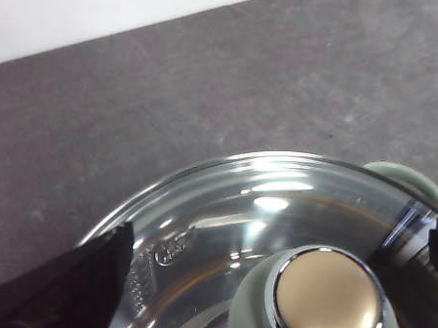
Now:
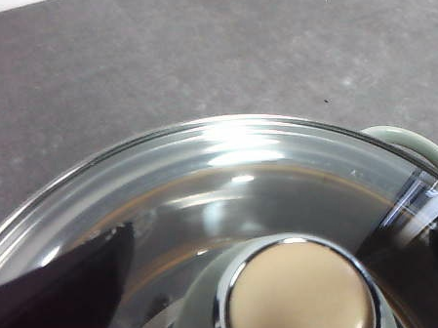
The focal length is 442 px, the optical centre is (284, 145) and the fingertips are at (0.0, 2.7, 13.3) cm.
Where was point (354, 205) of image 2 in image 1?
[360, 228]
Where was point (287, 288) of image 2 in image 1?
[316, 283]
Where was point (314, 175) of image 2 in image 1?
[327, 202]
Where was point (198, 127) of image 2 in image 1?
[232, 162]
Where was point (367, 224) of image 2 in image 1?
[370, 244]
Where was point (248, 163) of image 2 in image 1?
[273, 191]
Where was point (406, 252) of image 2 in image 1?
[404, 269]
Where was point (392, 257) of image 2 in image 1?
[391, 274]
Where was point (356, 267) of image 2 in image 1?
[366, 271]
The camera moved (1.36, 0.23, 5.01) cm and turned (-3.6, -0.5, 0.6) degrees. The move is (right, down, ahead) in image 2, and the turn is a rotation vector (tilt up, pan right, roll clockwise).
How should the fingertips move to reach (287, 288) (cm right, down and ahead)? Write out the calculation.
Same point in image 1: (316, 283)
Lens distortion: small
Corrected for the turn = (316, 283) rotated by (3.6, 0.5, -0.6) degrees = (321, 253)
Shift in y = 253 − 288 = -35 px
Pixels from centre = 253 − 145 = 108 px
Depth = (focal length × move down − pixels from centre × move ahead) / shift = (442 × 0.23 − 108 × 5.01) / (-35) = (101.66 − 541.08) / (-35) = -439.42 / (-35) = 12.6 cm
Right of the camera = (x − centre x) × depth / focal length = (287 − 284) × 12.6 / 442 = 0.1 cm
Down from the camera = (y − centre y) × depth / focal length = (288 − 145) × 12.6 / 442 = 4.1 cm
From the fingertips = (right, down, depth) − fingertips = (0.1, 4.1, 12.6) − (0.0, 2.7, 13.3) = (0.1, 1.4, -0.7) cm
Between the fingers? maybe
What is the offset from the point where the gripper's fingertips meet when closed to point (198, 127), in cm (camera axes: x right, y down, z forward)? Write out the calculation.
Same point in image 1: (232, 162)
Lens distortion: small
Corrected for the turn = (232, 162) rotated by (3.6, 0.5, -0.6) degrees = (236, 135)
Shift in x = 236 − 198 = 38 px
Pixels from centre = 236 − 284 = -48 px
Depth = (focal length × move right − pixels from centre × move ahead) / shift = (442 × 1.36 − (-48) × 5.01) / 38 = (601.12 − (-240.48)) / 38 = 841.6 / 38 = 22.1 cm
Right of the camera = (x − centre x) × depth / focal length = (198 − 284) × 22.1 / 442 = -4.3 cm
Down from the camera = (y − centre y) × depth / focal length = (127 − 145) × 22.1 / 442 = -0.9 cm
From the fingertips = (right, down, depth) − fingertips = (-4.3, -0.9, 22.1) − (0.0, 2.7, 13.3) = (-4.3, -3.6, 8.8) cm
Between the fingers? no
